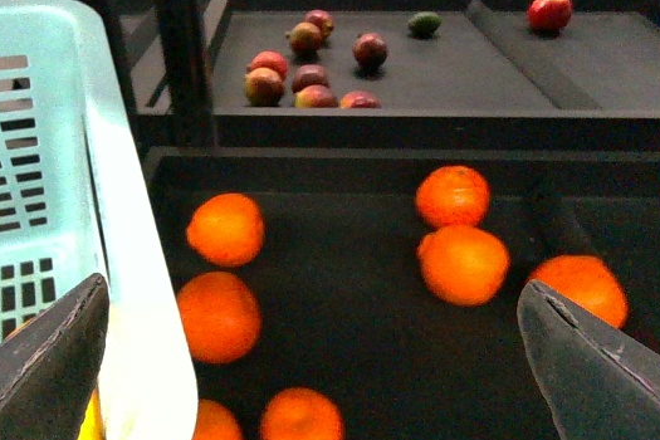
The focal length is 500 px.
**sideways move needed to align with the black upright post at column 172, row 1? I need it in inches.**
left 3.5 inches

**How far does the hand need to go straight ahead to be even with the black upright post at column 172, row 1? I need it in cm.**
34.2 centimeters

